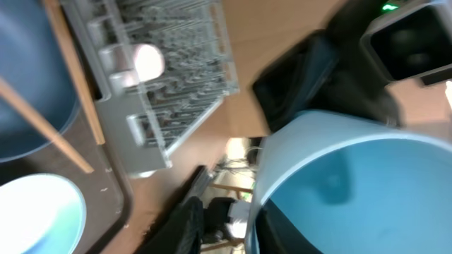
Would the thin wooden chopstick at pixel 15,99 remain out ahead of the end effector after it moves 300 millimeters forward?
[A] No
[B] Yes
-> A
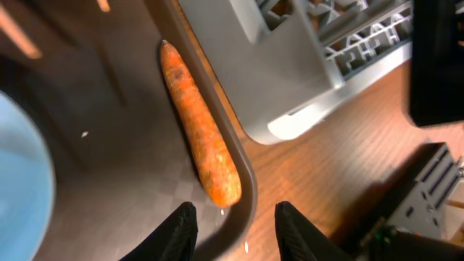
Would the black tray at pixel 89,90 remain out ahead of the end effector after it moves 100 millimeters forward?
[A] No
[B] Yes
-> A
